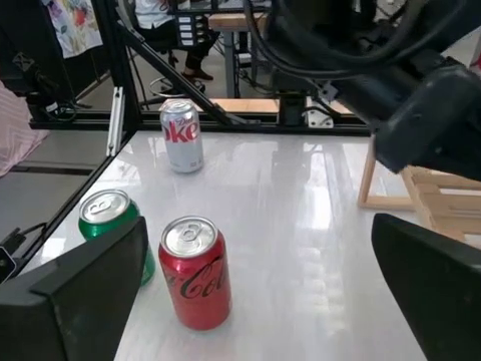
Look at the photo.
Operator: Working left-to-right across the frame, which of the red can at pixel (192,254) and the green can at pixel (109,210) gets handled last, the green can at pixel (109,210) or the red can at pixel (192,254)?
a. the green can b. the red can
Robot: b
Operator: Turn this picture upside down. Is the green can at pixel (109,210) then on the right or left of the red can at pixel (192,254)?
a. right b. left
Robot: a
